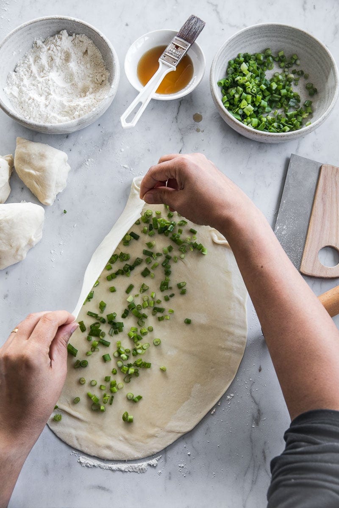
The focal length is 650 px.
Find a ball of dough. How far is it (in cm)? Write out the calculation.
Location: (41, 169)
Edges: (20, 137), (57, 193)
Size in the image = sqrt((57 - 20)^2 + (193 - 137)^2) = 67 px
Real size ≈ 9.1 cm
Depth = focal length * real size / size in the image = 650 * 9.1 / 67 = 88.3 cm
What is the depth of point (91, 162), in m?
0.910
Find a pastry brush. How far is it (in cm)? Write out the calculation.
Location: (165, 66)
Edges: (123, 126), (199, 17)
Size in the image = sqrt((199 - 123)^2 + (126 - 17)^2) = 133 px
Real size ≈ 18.3 cm
Depth = focal length * real size / size in the image = 650 * 18.3 / 133 = 89.4 cm
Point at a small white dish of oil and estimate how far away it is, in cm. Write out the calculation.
Location: (150, 65)
Edges: (126, 53), (201, 78)
Size in the image = sqrt((201 - 126)^2 + (78 - 53)^2) = 79 px
Real size ≈ 11.2 cm
Depth = focal length * real size / size in the image = 650 * 11.2 / 79 = 92.2 cm
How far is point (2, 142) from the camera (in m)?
0.914
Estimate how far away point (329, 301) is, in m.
0.830
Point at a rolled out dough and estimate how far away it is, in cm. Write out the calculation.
Location: (178, 347)
Edges: (111, 459), (204, 227)
Size in the image = sqrt((204 - 111)^2 + (459 - 227)^2) = 250 px
Real size ≈ 33.0 cm
Depth = focal length * real size / size in the image = 650 * 33.0 / 250 = 85.8 cm
